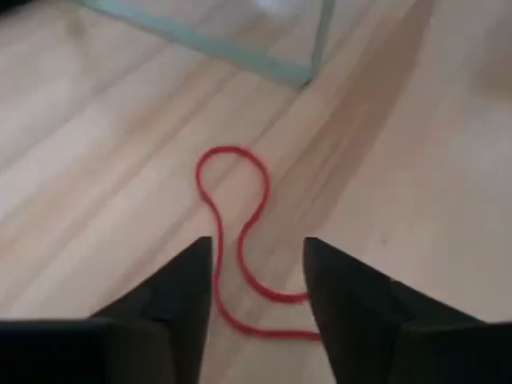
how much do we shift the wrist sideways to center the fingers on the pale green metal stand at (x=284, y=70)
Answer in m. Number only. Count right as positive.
+0.023
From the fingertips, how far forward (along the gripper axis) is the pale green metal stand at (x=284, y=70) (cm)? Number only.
12.7
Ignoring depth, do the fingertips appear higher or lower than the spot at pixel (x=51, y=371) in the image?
higher
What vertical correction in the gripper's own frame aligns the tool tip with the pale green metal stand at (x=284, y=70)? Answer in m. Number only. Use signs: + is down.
-0.055
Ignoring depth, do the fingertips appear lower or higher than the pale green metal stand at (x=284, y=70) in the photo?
lower
